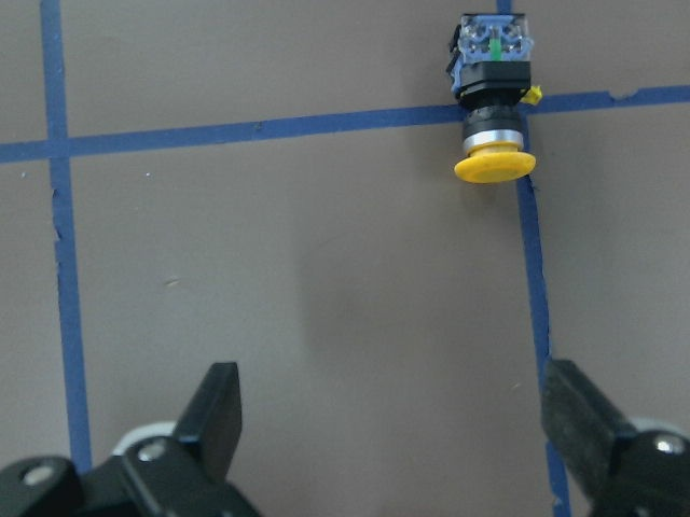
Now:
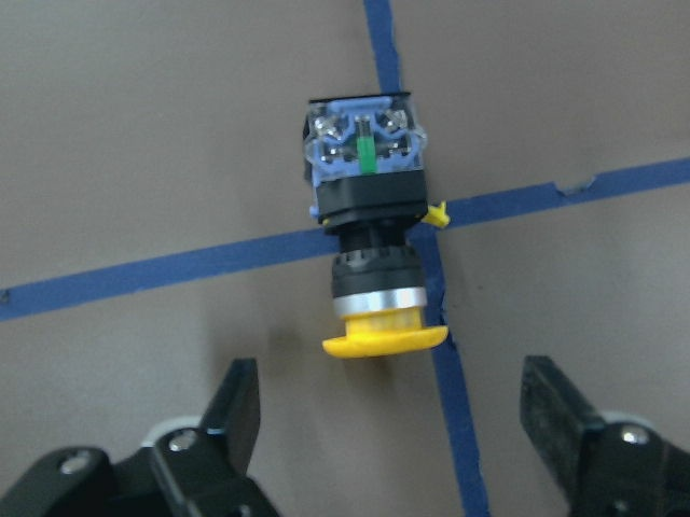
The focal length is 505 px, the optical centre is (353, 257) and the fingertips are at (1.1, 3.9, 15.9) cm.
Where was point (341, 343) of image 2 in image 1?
[470, 160]
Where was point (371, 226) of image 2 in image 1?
[494, 94]
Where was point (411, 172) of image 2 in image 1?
[522, 62]
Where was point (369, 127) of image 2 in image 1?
[498, 33]
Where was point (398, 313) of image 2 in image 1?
[506, 146]
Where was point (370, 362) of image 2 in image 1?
[476, 192]
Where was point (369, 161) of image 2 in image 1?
[497, 53]
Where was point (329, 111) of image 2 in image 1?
[474, 22]
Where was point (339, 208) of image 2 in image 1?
[475, 80]
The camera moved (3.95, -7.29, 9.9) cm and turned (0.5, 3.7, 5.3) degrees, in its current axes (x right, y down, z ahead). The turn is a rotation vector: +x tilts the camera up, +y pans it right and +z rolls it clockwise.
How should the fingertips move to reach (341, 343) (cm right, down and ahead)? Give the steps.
Same point in image 1: (470, 160)
Lens distortion: small
With the camera's turn undone = (470, 160) rotated by (-0.5, -3.7, -5.3) degrees = (427, 157)
Parallax in y = 157 - 343 = -186 px
Pixels from centre = 157 - 257 = -100 px
Depth = (focal length × move down - pixels from centre × move ahead) / parallax = (505 × (-7.29) - (-100) × 9.9) / (-186) = (-3681.45 - (-990)) / (-186) = -2691.45 / (-186) = 14.5 cm
Right of the camera = (x - centre x) × depth / focal length = (341 - 353) × 14.5 / 505 = -0.3 cm
Down from the camera = (y - centre y) × depth / focal length = (343 - 257) × 14.5 / 505 = 2.5 cm
From the fingertips = (right, down, depth) - fingertips = (-0.3, 2.5, 14.5) - (1.1, 3.9, 15.9) = (-1.4, -1.4, -1.4) cm
If I closed now, would that point be between the fingertips? maybe
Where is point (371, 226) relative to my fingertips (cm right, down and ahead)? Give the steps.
Same point in image 1: (494, 94)
Lens distortion: small
With the camera's turn undone = (494, 94) rotated by (-0.5, -3.7, -5.3) degrees = (444, 91)
Parallax in y = 91 - 226 = -135 px
Pixels from centre = 91 - 257 = -166 px
Depth = (focal length × move down - pixels from centre × move ahead) / parallax = (505 × (-7.29) - (-166) × 9.9) / (-135) = (-3681.45 - (-1643.4)) / (-135) = -2038.05 / (-135) = 15.1 cm
Right of the camera = (x - centre x) × depth / focal length = (371 - 353) × 15.1 / 505 = 0.5 cm
Down from the camera = (y - centre y) × depth / focal length = (226 - 257) × 15.1 / 505 = -0.9 cm
From the fingertips = (right, down, depth) - fingertips = (0.5, -0.9, 15.1) - (1.1, 3.9, 15.9) = (-0.6, -4.8, -0.8) cm
If I closed now, would that point be between the fingertips? no
